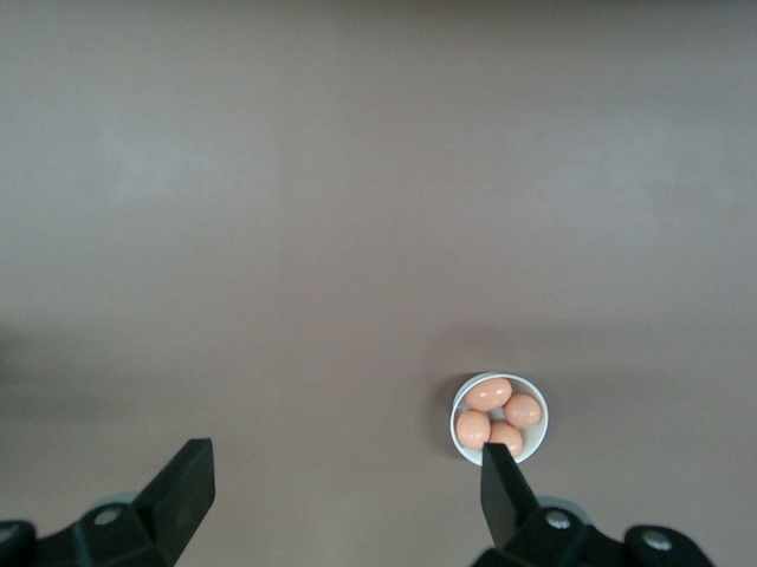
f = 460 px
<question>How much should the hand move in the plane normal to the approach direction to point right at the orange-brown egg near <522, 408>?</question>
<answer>18.5 cm to the right; 13.4 cm down</answer>
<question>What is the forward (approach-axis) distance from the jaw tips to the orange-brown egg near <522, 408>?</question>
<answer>37.6 cm</answer>
